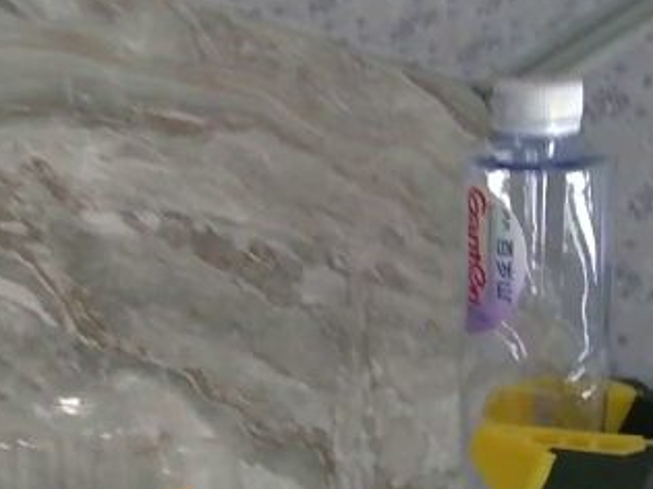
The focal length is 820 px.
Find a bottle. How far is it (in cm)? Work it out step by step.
Location: (535, 197)
Endpoints: (534, 420), (540, 78)
Size in the image = √((540 - 534)² + (420 - 78)²) = 342 px
True size ≈ 13.5 cm
Distance from the camera = focal length × true size / size in the image = 820 × 13.5 / 342 = 32.4 cm
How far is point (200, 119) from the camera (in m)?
0.58
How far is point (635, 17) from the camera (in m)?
0.82
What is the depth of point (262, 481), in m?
0.47
